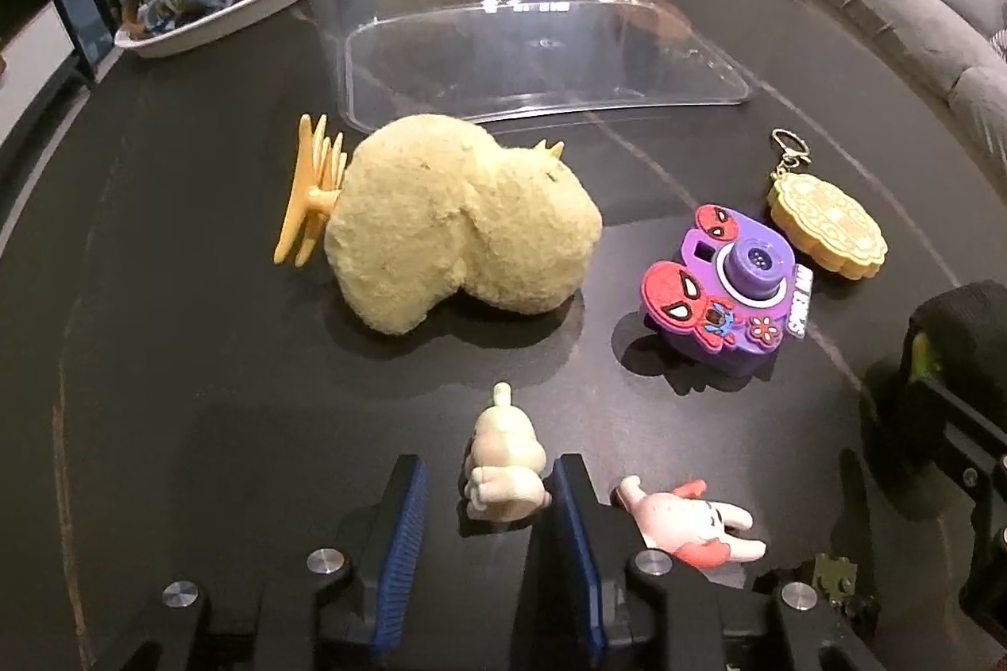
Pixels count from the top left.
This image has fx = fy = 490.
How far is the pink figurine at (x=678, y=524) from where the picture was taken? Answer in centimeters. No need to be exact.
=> 11
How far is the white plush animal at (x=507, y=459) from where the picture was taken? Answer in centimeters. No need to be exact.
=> 12
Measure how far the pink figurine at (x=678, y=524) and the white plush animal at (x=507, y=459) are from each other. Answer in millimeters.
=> 46
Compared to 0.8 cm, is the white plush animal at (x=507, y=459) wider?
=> Yes
